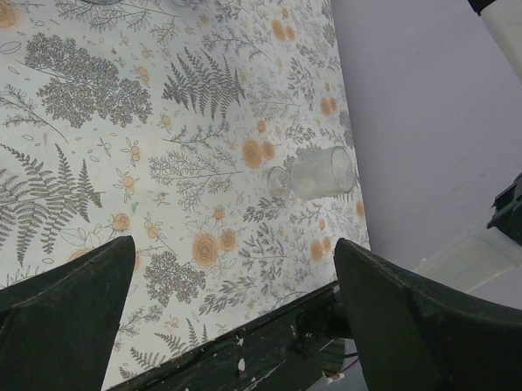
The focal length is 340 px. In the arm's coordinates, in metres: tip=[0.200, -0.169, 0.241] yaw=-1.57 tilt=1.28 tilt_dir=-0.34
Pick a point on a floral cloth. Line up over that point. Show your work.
Floral cloth: pixel (138, 116)
Spot straight below the gripper: (46, 268)
Error right in the image ≈ 0.070 m
Error up in the image ≈ 0.170 m
Image right, in the arm's axes = (cos(yaw), sin(yaw)) = (cos(-1.57), sin(-1.57)) = (0.001, -1.000)
Image up, in the arm's axes = (-sin(yaw), cos(yaw)) = (1.000, 0.001)
Move = error right · image right + error up · image up = 0.070 · (0.001, -1.000) + 0.170 · (1.000, 0.001) = (0.170, -0.070) m
Target = tip + move = (0.200, -0.169) + (0.170, -0.070) = (0.370, -0.239) m
Length of the move = √(0.170² + (-0.070)²) = 0.184 m
Already lined up (within 0.02 m)? 0.184 ≥ 0.02, so no
